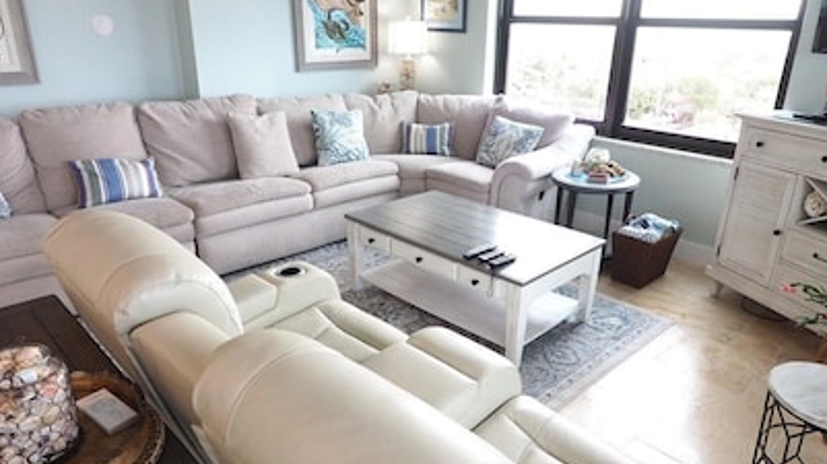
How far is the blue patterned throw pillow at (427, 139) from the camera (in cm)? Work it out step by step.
Endpoints: (403, 139), (451, 139)
Actual size ≈ 37.1 cm
Apparent size = 451 − 403 = 48 px
Focal length ≈ 550 px
Distance = focal length × actual size / apparent size = 550 × 37.1 / 48 = 425.1 cm
